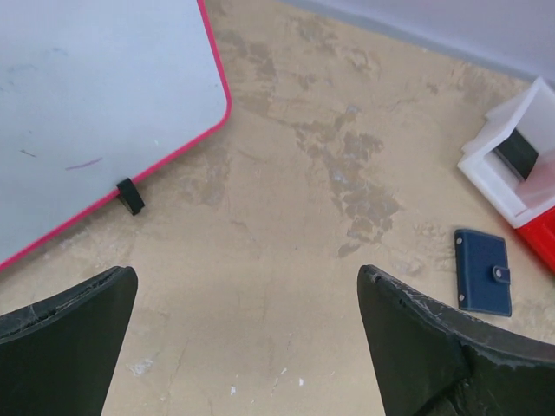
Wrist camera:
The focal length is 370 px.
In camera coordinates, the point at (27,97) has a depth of 10 inches.
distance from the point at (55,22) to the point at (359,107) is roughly 14 inches
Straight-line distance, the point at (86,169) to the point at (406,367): 11 inches.
